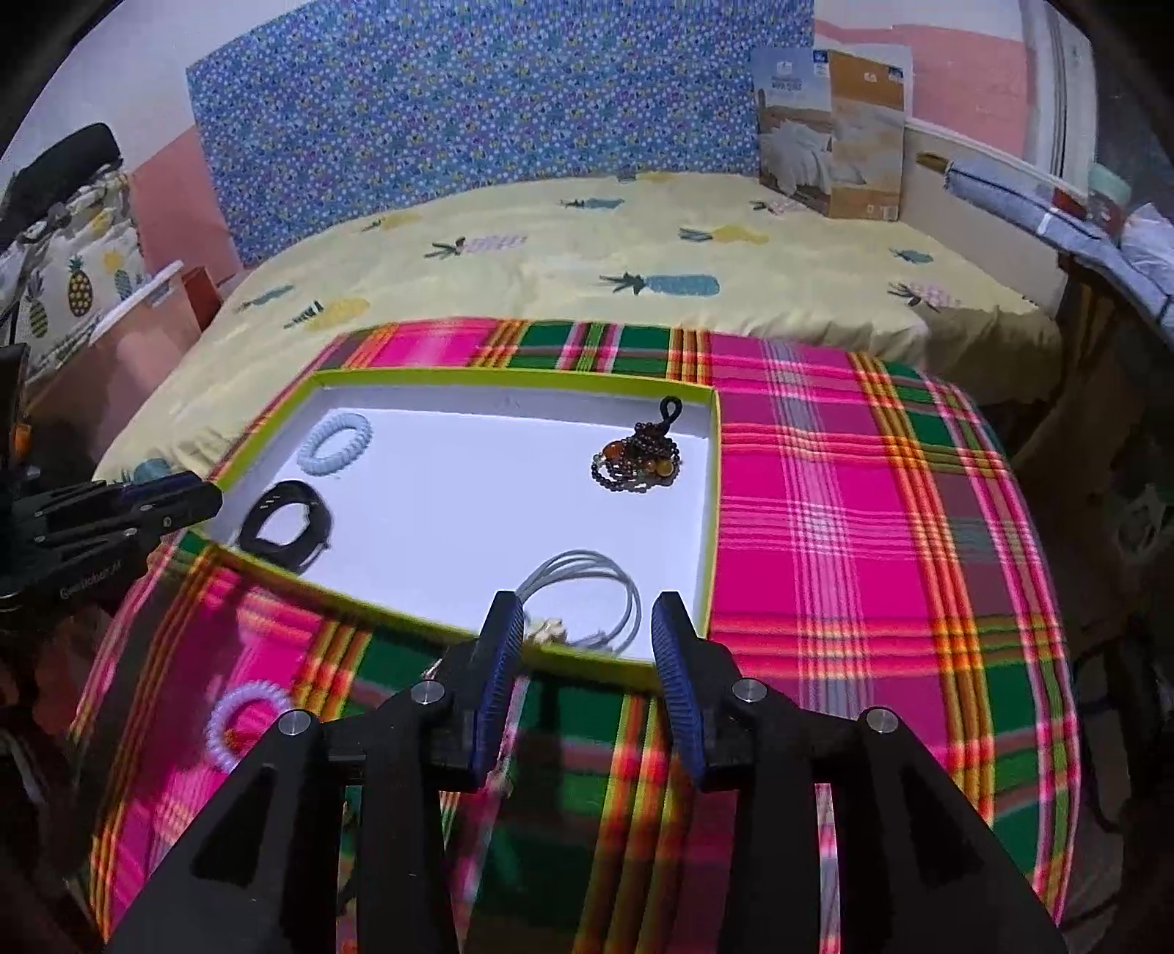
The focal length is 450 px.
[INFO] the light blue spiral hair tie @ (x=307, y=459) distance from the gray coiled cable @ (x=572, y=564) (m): 0.192
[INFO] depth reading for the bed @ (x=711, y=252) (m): 0.668
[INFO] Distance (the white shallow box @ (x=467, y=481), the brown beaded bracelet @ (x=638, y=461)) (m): 0.091
